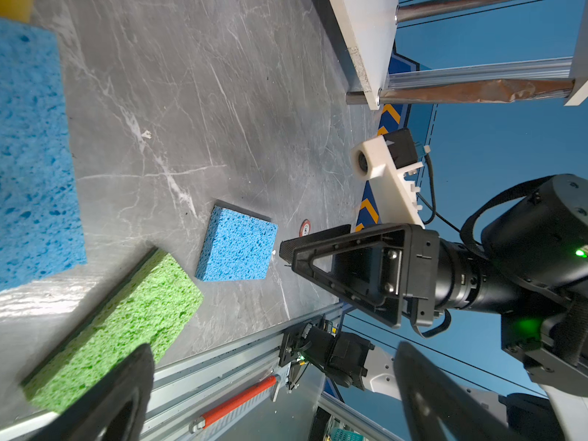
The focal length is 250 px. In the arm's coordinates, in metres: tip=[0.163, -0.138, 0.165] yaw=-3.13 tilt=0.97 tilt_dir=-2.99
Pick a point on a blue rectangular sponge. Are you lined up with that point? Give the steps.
Blue rectangular sponge: at (8, 230)
Going straight down, the gripper lands at: (89, 247)
Error right in the image: about -0.039 m
Error up in the image: about 0.032 m
Image right, in the arm's axes = (cos(yaw), sin(yaw)) = (cos(-3.13), sin(-3.13)) = (-1.000, -0.012)
Image up, in the arm's axes = (-sin(yaw), cos(yaw)) = (0.012, -1.000)
Move = error right * image right + error up * image up = -0.039 * (-1.000, -0.012) + 0.032 * (0.012, -1.000) = (0.039, -0.032) m
Target = tip + move = (0.163, -0.138) + (0.039, -0.032) = (0.202, -0.170) m
Length of the move = sqrt(0.039^2 + (-0.032)^2) = 0.050 m
Lined up (within 0.02 m)? 0.050 >= 0.02, so no
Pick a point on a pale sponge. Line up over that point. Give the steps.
Pale sponge: at (150, 309)
Going straight down, the gripper lands at: (89, 247)
Error right in the image: about 0.023 m
Error up in the image: about -0.058 m
Image right, in the arm's axes = (cos(yaw), sin(yaw)) = (cos(-3.13), sin(-3.13)) = (-1.000, -0.012)
Image up, in the arm's axes = (-sin(yaw), cos(yaw)) = (0.012, -1.000)
Move = error right * image right + error up * image up = 0.023 * (-1.000, -0.012) + (-0.058) * (0.012, -1.000) = (-0.024, 0.058) m
Target = tip + move = (0.163, -0.138) + (-0.024, 0.058) = (0.139, -0.080) m
Length of the move = sqrt((-0.024)^2 + 0.058^2) = 0.063 m
Lined up before the move (within 0.02 m)? 0.063 >= 0.02, so no
